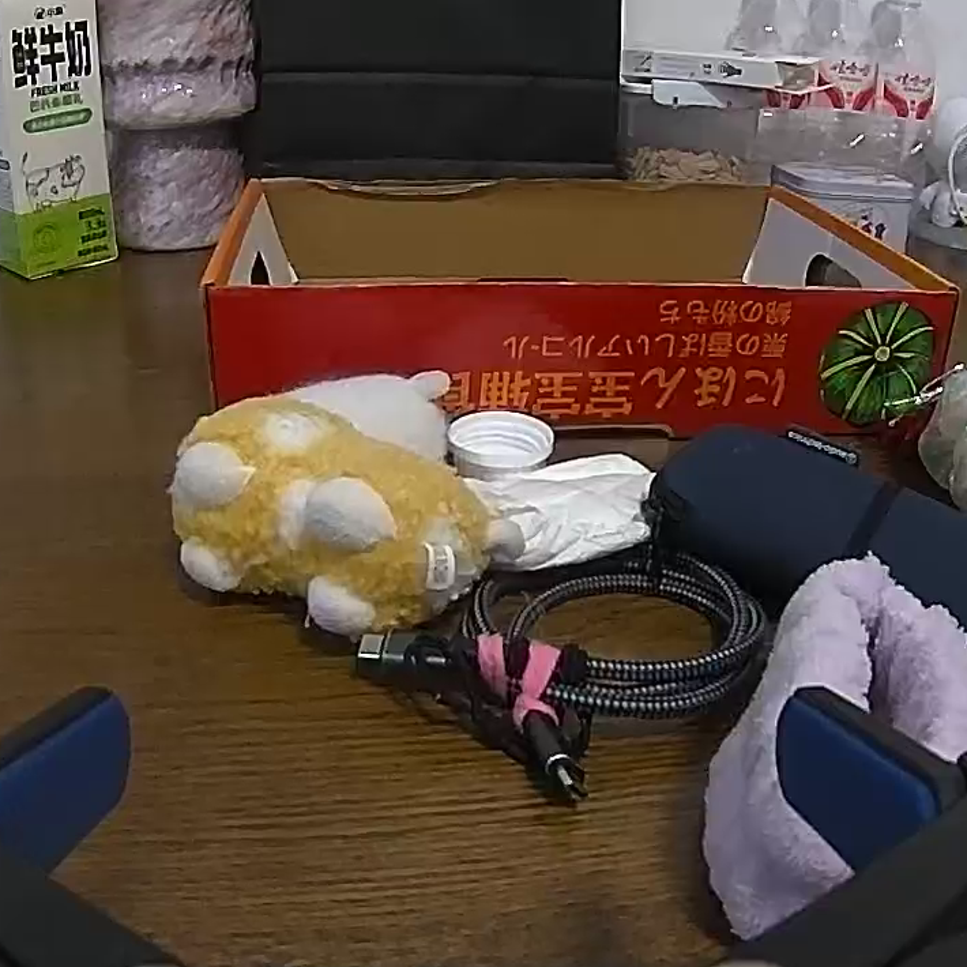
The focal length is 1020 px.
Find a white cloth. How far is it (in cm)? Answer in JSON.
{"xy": [580, 514], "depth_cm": 32.9}
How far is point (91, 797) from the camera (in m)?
0.12
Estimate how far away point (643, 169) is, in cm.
72.3
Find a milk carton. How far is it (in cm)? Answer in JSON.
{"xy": [45, 112], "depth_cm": 61.0}
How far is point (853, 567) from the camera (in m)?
0.24
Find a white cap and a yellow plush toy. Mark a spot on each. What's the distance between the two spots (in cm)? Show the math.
White cap: pixel (499, 443), depth ≈ 38.9 cm
Yellow plush toy: pixel (322, 514), depth ≈ 27.1 cm
Offset across the image ≈ 5.6 cm
Depth offset = 38.9 − 27.1 = 11.8 cm
Total distance = √(offset across the image² + depth offset²) = √(5.6² + 11.8²) = 13.1 cm
